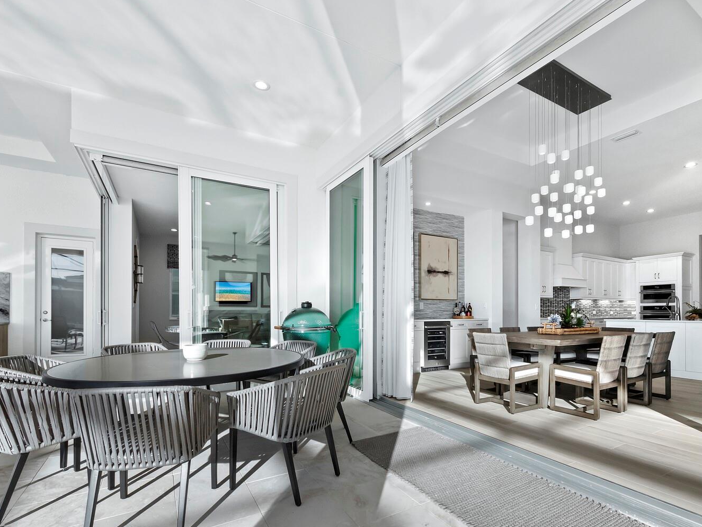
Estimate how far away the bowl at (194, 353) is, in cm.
268.5
